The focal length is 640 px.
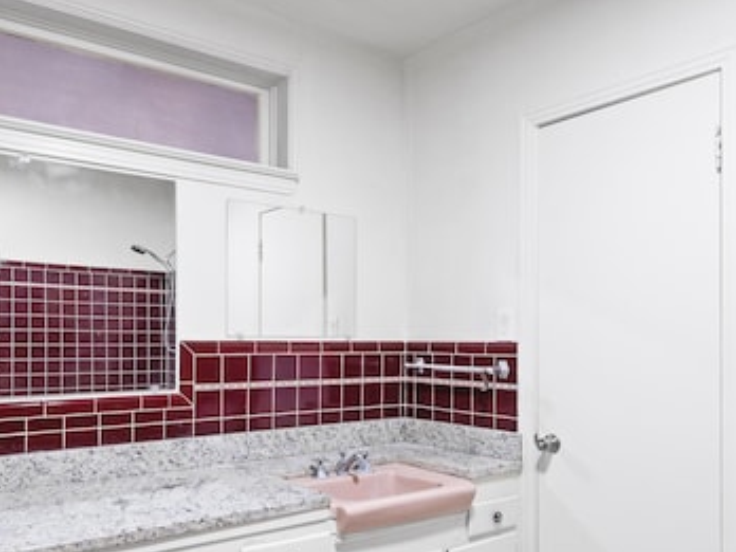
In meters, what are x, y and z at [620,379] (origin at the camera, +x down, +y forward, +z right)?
(0.34, 2.05, 0.80)

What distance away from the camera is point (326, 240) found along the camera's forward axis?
2600 mm

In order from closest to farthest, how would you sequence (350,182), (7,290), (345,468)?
(7,290) < (345,468) < (350,182)

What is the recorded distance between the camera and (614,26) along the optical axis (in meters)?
2.19

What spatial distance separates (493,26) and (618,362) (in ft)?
4.48

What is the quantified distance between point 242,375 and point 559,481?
1.19 m

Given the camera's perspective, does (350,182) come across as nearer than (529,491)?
No

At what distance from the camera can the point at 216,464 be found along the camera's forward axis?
2170 mm

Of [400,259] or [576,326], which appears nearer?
[576,326]

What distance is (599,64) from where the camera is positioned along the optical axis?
7.27ft

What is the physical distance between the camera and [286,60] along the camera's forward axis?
2.52 metres

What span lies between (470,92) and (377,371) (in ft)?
3.93

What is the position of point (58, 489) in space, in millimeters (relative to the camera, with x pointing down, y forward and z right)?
(631, 1784, -916)

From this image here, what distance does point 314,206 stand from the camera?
258 centimetres

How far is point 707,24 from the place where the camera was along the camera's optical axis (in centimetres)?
197

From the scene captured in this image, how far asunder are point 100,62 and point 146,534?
156cm

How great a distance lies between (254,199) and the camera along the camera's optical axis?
93.8 inches

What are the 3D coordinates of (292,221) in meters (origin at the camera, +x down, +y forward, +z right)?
(-0.21, 2.50, -0.30)

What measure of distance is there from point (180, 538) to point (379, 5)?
78.1 inches

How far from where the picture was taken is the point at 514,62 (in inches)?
98.1

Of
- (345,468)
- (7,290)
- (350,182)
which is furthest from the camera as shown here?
(350,182)

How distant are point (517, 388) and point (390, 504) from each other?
0.74 m

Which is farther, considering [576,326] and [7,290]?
[576,326]
